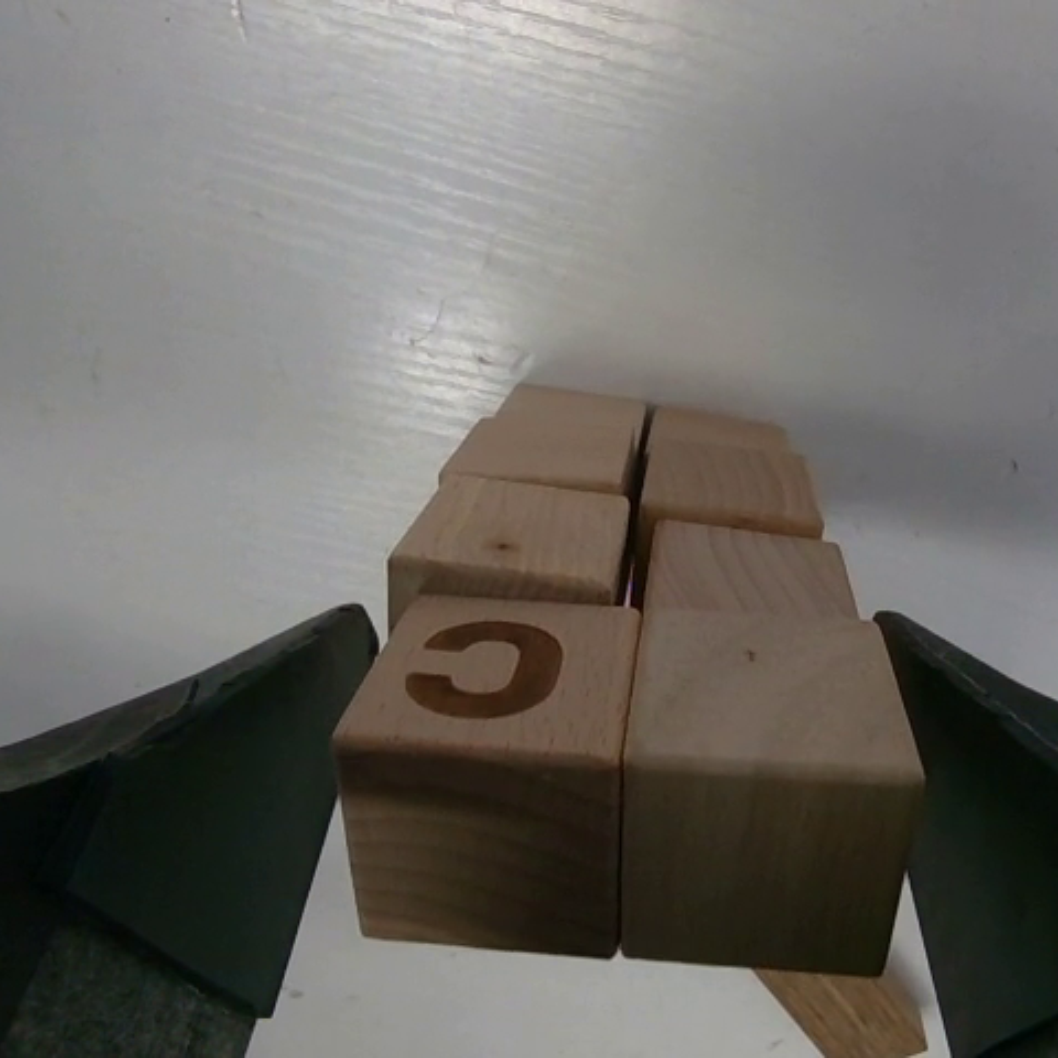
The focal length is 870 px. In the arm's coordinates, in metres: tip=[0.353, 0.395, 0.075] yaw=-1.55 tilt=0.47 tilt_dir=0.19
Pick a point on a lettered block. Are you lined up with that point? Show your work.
Lettered block: at (772, 770)
Going straight down, the gripper lands at: (615, 631)
Gap right in the image ≈ 0.023 m
Gap up in the image ≈ 0.020 m (measured in the arm's xy plane; from this camera angle, the point appears below the landing spot)
Image right, in the arm's axes = (cos(yaw), sin(yaw)) = (cos(-1.55), sin(-1.55)) = (0.021, -1.000)
Image up, in the arm's axes = (-sin(yaw), cos(yaw)) = (1.000, 0.021)
Move = gap right × image right + gap up × image up = 0.023 × (0.021, -1.000) + 0.020 × (1.000, 0.021) = (0.020, -0.023) m
Goal = tip + move = (0.353, 0.395) + (0.020, -0.023) = (0.373, 0.372) m
Distance to move = √(0.020² + (-0.023)²) = 0.030 m
Lined up (within 0.02 m)? 0.030 ≥ 0.02, so no
